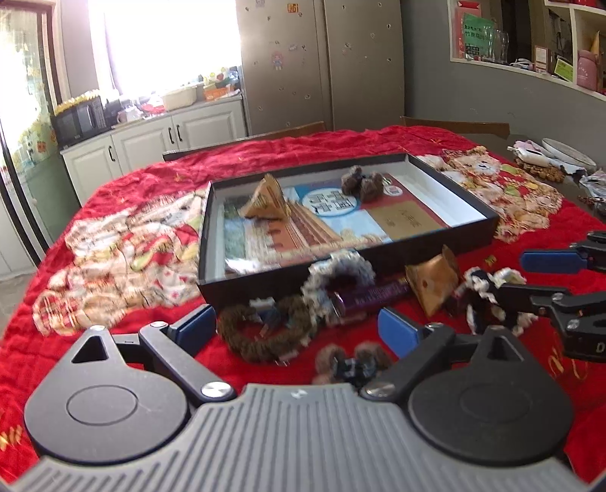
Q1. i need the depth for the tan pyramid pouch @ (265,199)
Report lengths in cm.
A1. around 33.5 cm

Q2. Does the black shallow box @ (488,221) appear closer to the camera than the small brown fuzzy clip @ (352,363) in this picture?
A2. no

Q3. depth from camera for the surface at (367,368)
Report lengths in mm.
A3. around 157 mm

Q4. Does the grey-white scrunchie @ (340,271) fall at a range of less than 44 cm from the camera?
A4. yes

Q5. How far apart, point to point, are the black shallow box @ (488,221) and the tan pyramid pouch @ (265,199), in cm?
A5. around 26.0 cm

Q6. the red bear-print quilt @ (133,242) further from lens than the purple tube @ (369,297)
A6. yes

